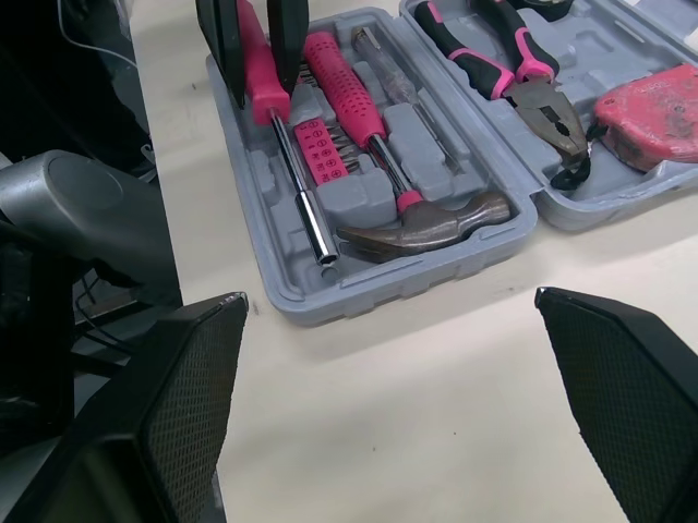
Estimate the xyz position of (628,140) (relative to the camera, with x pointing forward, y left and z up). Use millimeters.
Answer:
(210, -134, 60)

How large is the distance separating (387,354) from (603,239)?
0.111 m

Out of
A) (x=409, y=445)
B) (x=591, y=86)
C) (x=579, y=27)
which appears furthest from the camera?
(x=579, y=27)

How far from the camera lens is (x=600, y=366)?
78mm

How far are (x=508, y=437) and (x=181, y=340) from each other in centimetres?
12.8

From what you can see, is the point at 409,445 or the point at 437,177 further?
the point at 437,177

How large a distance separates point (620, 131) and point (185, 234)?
22.3 cm

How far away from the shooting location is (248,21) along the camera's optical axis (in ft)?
0.775

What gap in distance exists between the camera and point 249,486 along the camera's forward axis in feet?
0.502

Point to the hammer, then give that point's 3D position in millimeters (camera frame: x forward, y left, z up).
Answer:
[436, 223], at (195, -37, 17)

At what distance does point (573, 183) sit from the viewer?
0.203m

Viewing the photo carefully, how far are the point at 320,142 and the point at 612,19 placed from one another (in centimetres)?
20.1

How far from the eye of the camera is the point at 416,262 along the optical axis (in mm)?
182

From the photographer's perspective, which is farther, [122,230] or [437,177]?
[122,230]

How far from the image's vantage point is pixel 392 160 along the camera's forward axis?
0.724 feet

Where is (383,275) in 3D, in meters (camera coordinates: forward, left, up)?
(0.180, -0.012, -0.005)

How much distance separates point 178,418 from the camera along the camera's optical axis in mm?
65

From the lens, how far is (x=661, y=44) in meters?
0.245
